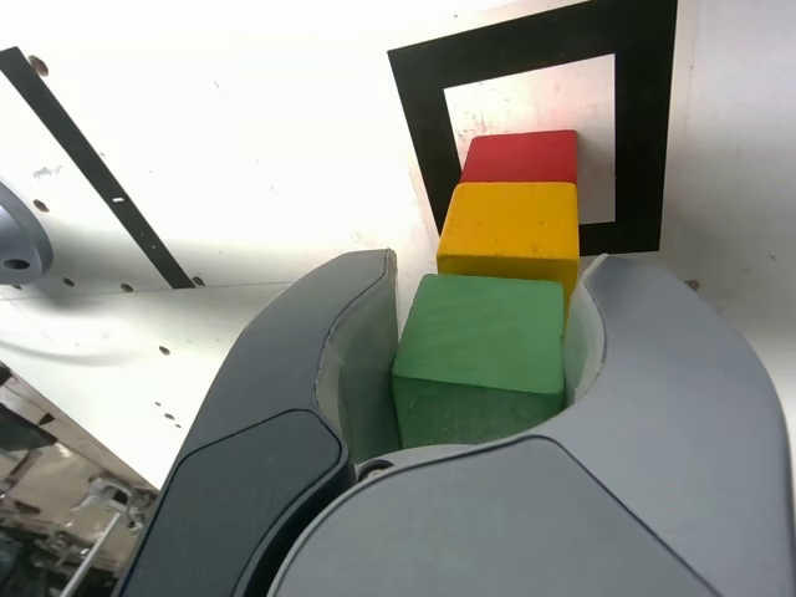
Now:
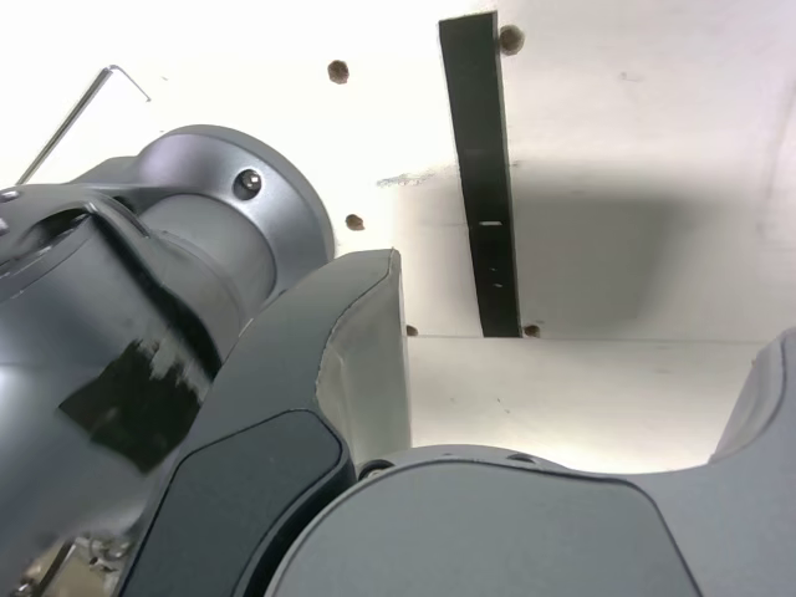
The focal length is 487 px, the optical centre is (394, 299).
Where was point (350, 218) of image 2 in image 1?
[35, 202]
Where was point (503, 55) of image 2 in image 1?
[42, 76]
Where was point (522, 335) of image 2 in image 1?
[195, 285]
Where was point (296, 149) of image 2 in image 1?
out of view
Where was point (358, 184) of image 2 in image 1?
[24, 177]
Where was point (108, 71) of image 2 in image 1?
out of view
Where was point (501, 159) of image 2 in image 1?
[92, 150]
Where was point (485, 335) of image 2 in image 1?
[173, 287]
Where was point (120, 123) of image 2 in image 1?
out of view
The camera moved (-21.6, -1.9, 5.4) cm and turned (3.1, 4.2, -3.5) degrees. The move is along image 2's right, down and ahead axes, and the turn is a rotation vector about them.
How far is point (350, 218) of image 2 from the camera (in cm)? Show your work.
In image 1: (35, 202)
Lens distortion: small
With the camera's turn undone = (35, 202) rotated by (-3.1, -4.2, 3.5) degrees = (-13, 200)
Disparity in x = -13 - 350 = -363 px
Pixels from centre = -13 - 394 = -407 px
Depth = (focal length × move right - pixels from centre × move ahead) / disparity = (487 × (-21.6) - (-407) × 5.4) / (-363) = (-10519.2 - (-2197.8)) / (-363) = -8321.4 / (-363) = 22.9 cm
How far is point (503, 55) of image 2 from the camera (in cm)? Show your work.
In image 1: (42, 76)
Lens distortion: small
With the camera's turn undone = (42, 76) rotated by (-3.1, -4.2, 3.5) degrees = (9, 73)
Disparity in x = 9 - 503 = -494 px
Pixels from centre = 9 - 394 = -385 px
Depth = (focal length × move right - pixels from centre × move ahead) / disparity = (487 × (-21.6) - (-385) × 5.4) / (-494) = (-10519.2 - (-2079)) / (-494) = -8440.2 / (-494) = 17.1 cm
